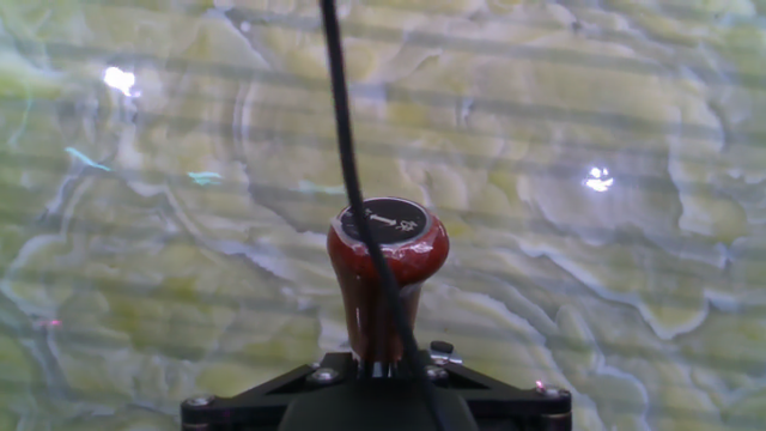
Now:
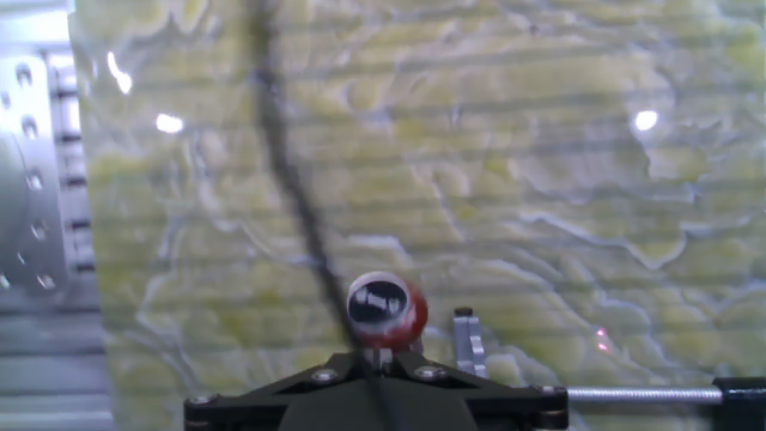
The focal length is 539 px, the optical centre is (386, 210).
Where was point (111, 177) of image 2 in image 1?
[7, 98]
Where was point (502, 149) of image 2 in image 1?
[513, 161]
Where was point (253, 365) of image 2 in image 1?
[143, 374]
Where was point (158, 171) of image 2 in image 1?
[70, 103]
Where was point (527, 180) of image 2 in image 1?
[537, 204]
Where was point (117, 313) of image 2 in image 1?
out of view
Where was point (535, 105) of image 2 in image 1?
[563, 117]
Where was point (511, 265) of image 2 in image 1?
[499, 305]
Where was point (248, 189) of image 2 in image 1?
[185, 148]
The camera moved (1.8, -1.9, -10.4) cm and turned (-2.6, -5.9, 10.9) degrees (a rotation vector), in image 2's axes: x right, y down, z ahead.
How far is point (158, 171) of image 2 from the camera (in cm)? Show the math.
Same point in image 1: (70, 103)
Lens distortion: small
Corrected for the turn = (70, 103) rotated by (2.6, 5.9, -10.9) degrees = (123, 138)
Parallax in x = 123 - 158 = -35 px
Pixels from centre = 123 - 386 = -263 px
Depth = (focal length * move right - pixels from centre * move ahead) / parallax = (539 * 1.8 - (-263) * (-10.4)) / (-35) = (970.2 - 2735.2) / (-35) = -1765 / (-35) = 50.4 cm
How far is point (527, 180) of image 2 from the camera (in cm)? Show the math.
Same point in image 1: (537, 204)
Lens distortion: small
Corrected for the turn = (537, 204) rotated by (2.6, 5.9, -10.9) degrees = (593, 144)
Parallax in x = 593 - 527 = 66 px
Pixels from centre = 593 - 386 = 207 px
Depth = (focal length * move right - pixels from centre * move ahead) / parallax = (539 * 1.8 - 207 * (-10.4)) / 66 = (970.2 - (-2152.8)) / 66 = 3123 / 66 = 47.3 cm
